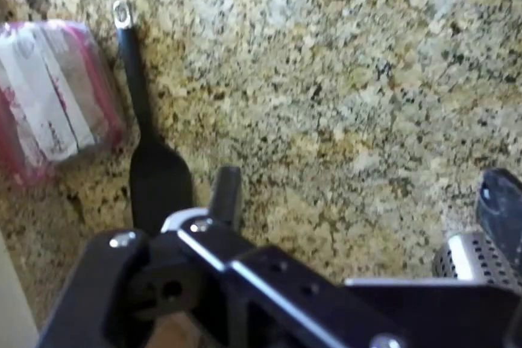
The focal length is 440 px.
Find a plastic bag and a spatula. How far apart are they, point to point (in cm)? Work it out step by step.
Plastic bag: at (34, 76), depth: about 52.5 cm
Spatula: at (160, 177), depth: about 63.1 cm
Gap across the image: about 17.5 cm
Depth gap = 63.1 - 52.5 = 10.6 cm
Distance = sqrt(gap across the image^2 + depth gap^2) = sqrt(17.5^2 + 10.6^2) = 20.5 cm
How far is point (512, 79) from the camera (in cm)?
50.7
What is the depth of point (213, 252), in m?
0.104
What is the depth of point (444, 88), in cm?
52.3
